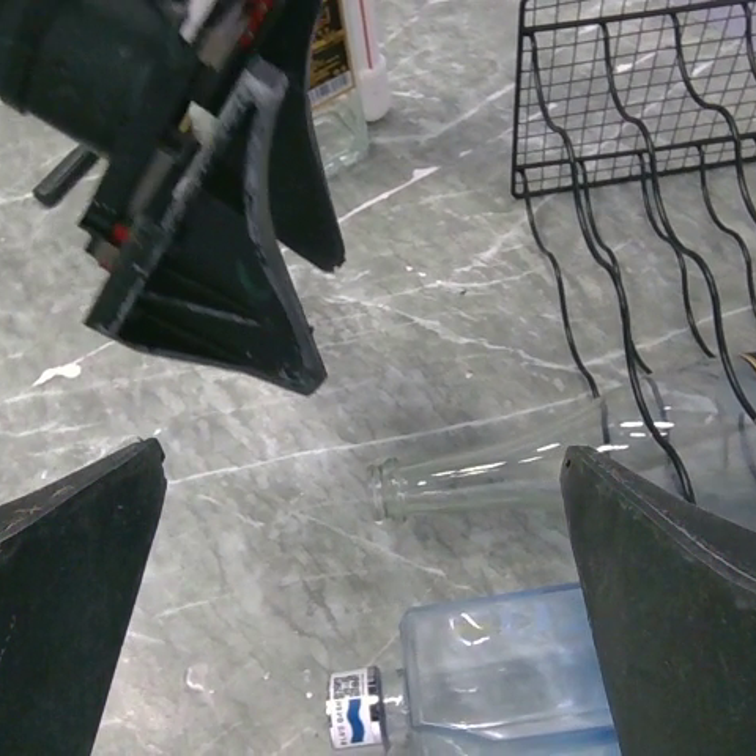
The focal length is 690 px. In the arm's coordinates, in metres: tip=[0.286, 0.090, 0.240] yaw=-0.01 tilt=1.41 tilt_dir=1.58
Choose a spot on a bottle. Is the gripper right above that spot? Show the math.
Bottle: at (500, 473)
Going straight down, the gripper lands at: (416, 615)
Gap right in the image: about 0.045 m
Gap up in the image: about 0.090 m
Image right, in the arm's axes = (cos(yaw), sin(yaw)) = (cos(-0.01), sin(-0.01)) = (1.000, -0.010)
Image up, in the arm's axes = (-sin(yaw), cos(yaw)) = (0.010, 1.000)
Move = gap right * image right + gap up * image up = 0.045 * (1.000, -0.010) + 0.090 * (0.010, 1.000) = (0.046, 0.090) m
New position = tip + move = (0.286, 0.090) + (0.046, 0.090) = (0.332, 0.180) m
Distance to move = sqrt(0.046^2 + 0.090^2) = 0.101 m
Lined up (within 0.02 m)? 0.101 >= 0.02, so no
